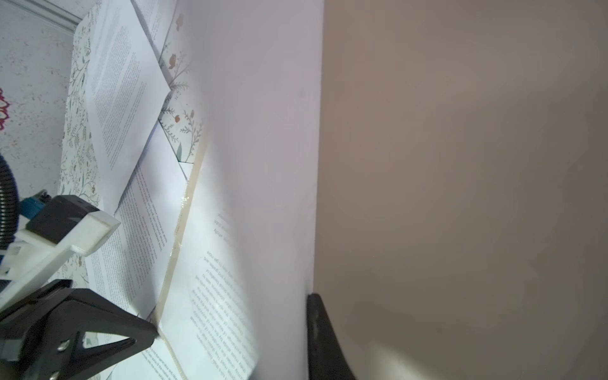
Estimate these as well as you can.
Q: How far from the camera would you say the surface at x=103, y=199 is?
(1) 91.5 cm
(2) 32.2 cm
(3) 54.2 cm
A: (2) 32.2 cm
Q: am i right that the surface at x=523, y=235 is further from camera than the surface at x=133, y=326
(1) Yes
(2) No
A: (2) No
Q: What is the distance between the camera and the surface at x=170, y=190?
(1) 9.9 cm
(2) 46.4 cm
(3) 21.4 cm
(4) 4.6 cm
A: (3) 21.4 cm
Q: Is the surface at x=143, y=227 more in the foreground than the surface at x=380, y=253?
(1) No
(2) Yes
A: (1) No
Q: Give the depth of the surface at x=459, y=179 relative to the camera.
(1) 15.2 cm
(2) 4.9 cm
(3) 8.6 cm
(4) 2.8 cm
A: (3) 8.6 cm
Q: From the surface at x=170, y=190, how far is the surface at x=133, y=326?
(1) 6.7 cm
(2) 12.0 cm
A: (2) 12.0 cm
